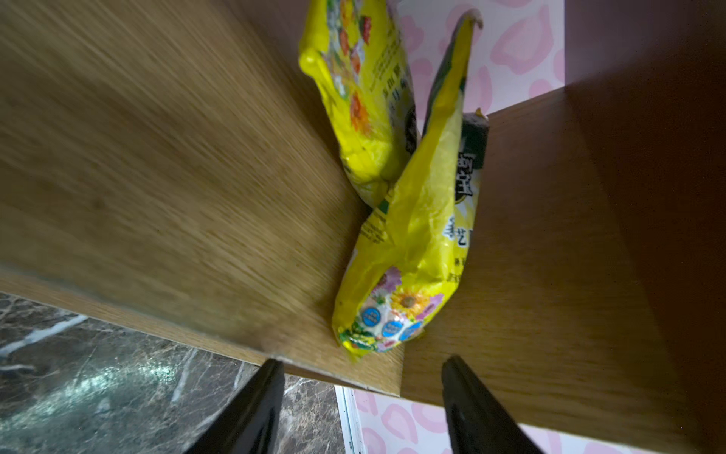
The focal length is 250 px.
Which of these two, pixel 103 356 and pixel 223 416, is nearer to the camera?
pixel 223 416

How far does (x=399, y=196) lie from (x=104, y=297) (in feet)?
0.349

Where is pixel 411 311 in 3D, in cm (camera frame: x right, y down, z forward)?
(2.4, 3.7, 12.2)

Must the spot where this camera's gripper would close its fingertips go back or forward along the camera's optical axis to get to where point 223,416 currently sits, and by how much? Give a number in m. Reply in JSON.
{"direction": "back", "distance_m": 0.028}

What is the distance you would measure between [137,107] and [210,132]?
0.069ft

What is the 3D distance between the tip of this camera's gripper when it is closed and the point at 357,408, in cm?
45.6

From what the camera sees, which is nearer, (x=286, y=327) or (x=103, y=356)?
(x=286, y=327)

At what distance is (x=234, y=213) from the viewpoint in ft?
0.321

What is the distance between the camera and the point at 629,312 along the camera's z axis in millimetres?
139

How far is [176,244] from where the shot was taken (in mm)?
80

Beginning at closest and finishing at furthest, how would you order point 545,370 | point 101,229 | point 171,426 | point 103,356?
point 101,229 → point 545,370 → point 103,356 → point 171,426

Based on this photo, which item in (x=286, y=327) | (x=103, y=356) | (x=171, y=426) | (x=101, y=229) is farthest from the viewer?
(x=171, y=426)

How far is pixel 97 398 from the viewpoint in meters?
0.178

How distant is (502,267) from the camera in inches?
7.38

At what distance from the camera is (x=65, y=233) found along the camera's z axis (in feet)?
0.201

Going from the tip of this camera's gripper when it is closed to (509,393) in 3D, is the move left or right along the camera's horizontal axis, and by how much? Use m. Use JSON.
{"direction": "right", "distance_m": 0.088}

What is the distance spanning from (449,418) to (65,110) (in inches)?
5.55

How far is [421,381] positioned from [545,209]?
0.150 meters

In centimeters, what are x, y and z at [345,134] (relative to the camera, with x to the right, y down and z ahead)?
(-0.6, -3.6, 10.5)

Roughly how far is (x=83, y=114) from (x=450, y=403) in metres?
0.136

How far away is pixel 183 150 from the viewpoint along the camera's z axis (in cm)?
8.6

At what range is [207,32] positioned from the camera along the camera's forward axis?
9.8 centimetres

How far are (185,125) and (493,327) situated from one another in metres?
0.197

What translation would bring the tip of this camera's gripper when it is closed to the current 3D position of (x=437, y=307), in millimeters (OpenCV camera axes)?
(39, -13, 36)

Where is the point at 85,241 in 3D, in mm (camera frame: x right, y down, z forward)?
(-69, 3, 64)

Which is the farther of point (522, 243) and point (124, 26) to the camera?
point (522, 243)

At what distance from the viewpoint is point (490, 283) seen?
0.612ft
